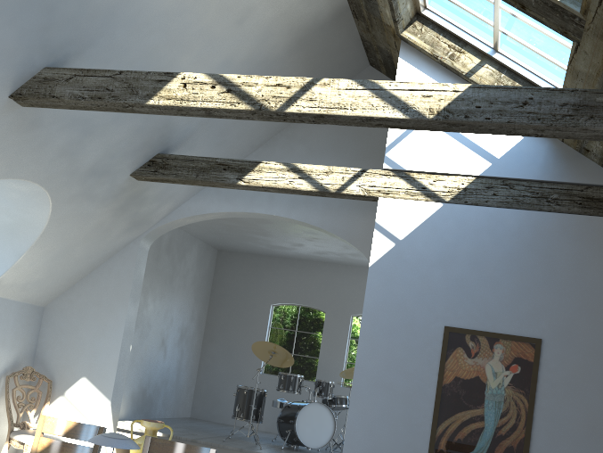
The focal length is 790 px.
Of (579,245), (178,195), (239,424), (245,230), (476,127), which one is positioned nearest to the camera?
(476,127)

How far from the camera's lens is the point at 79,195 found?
7123 millimetres

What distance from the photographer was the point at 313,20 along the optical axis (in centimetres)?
700

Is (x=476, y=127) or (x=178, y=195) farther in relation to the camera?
(x=178, y=195)

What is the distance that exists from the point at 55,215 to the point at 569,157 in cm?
446

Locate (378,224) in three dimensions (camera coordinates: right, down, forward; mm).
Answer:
(638, -16, 6689)

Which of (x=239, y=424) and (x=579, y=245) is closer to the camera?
(x=579, y=245)

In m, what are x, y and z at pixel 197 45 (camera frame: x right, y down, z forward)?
(-0.83, -1.43, 6.30)

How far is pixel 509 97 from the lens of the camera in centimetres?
465

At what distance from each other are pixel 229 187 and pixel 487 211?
229 centimetres

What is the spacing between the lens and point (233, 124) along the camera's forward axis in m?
7.72

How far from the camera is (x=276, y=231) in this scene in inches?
438

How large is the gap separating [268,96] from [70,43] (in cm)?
150

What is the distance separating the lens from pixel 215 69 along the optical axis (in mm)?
6723

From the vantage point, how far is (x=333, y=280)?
43.5 feet

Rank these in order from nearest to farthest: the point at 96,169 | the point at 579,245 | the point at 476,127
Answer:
the point at 476,127
the point at 579,245
the point at 96,169

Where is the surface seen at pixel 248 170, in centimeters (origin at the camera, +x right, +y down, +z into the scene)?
(-48, -50, 708)

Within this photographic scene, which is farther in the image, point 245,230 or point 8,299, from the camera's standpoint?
point 245,230

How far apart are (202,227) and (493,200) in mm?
6051

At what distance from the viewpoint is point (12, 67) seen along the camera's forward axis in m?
5.25

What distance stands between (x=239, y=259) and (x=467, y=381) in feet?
25.9

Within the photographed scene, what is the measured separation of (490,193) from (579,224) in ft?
2.35

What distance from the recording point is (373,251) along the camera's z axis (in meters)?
6.65
